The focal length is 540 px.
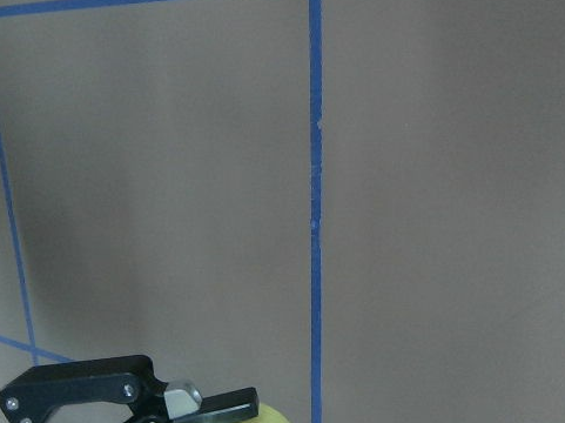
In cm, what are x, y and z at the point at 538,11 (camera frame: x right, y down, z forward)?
(15.6, -12.2, 32.9)

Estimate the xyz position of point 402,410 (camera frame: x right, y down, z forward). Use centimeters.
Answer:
(9.9, 16.5, 44.3)

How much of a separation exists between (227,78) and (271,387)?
0.284 meters

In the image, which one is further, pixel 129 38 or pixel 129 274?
pixel 129 274

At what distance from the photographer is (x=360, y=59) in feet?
1.284

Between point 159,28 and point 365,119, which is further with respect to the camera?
point 159,28

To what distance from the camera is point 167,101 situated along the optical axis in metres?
0.489

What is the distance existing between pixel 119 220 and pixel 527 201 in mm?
386

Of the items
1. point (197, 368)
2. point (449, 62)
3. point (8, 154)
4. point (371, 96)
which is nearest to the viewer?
point (449, 62)

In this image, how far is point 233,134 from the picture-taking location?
1.514ft

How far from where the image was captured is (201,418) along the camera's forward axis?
24.3cm

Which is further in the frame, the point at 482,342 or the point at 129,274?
the point at 129,274

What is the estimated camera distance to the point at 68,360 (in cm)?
66.0

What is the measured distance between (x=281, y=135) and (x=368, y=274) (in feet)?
0.431

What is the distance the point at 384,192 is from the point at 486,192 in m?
0.074

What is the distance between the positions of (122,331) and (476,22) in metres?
0.466

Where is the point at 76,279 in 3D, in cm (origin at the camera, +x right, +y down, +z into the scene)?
(-23.1, 7.6, 61.5)

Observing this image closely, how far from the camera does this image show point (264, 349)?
0.502 metres

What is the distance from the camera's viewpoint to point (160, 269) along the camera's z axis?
1.787 ft

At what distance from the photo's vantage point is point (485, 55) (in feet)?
1.145

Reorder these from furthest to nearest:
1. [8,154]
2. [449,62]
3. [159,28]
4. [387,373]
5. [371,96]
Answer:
[8,154] → [159,28] → [387,373] → [371,96] → [449,62]

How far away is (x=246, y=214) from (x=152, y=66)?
156 mm

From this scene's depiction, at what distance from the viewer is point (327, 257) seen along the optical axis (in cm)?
44.4
